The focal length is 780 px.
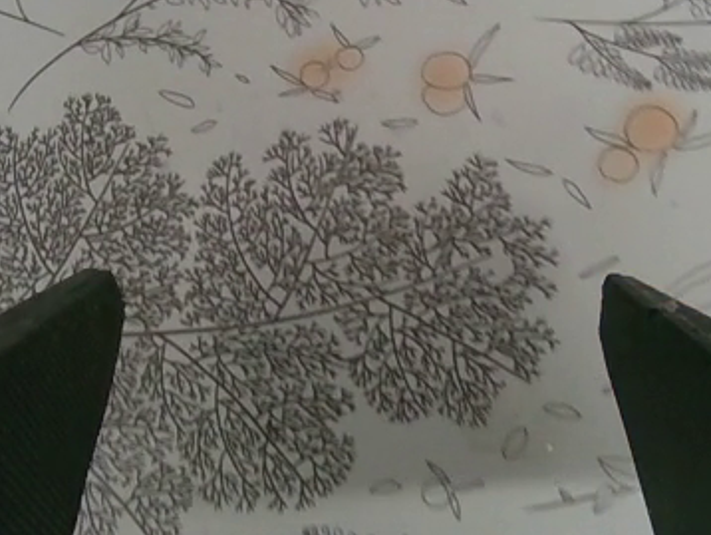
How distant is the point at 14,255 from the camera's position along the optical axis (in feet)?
0.60

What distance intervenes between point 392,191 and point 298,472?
0.07 meters

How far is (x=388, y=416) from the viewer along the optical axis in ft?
0.57

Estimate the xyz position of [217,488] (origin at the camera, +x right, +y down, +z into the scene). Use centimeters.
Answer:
(-3.1, 4.8, 17.7)

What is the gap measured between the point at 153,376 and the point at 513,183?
0.09 meters

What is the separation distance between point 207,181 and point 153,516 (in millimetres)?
75

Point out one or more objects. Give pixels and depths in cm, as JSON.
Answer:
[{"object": "flower-printed worktop", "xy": [320, 10], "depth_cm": 18.0}]

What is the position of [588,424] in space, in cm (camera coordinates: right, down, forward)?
(5.0, 3.3, 17.1)

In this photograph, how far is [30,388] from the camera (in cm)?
10.3

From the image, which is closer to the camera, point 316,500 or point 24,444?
point 24,444

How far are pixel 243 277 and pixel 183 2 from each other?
2.68 inches

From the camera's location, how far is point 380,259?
17.7 centimetres

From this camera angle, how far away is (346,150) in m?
0.18

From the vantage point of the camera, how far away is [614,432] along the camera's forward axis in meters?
0.17

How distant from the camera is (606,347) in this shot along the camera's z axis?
0.15 m

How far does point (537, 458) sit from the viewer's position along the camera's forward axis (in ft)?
0.56

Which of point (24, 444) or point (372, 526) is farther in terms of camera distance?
point (372, 526)
